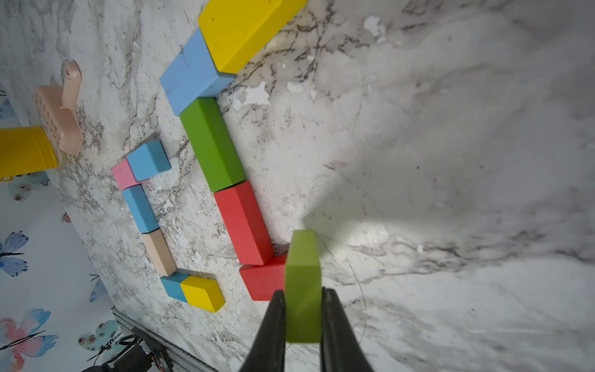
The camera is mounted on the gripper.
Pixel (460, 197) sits 9cm from the camera.
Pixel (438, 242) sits 10cm from the camera.
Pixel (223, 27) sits 11cm from the camera.
